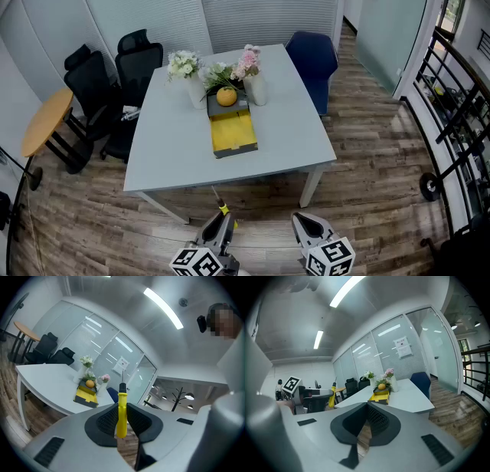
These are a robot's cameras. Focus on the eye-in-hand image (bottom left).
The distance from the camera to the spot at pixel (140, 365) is 210 cm.
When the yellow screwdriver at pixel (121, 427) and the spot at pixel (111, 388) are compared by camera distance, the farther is the spot at pixel (111, 388).
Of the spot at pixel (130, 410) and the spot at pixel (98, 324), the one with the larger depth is the spot at pixel (98, 324).
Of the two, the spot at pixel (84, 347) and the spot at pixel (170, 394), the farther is the spot at pixel (170, 394).
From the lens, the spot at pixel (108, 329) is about 148 cm away.
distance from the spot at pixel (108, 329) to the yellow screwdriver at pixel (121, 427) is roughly 210 cm
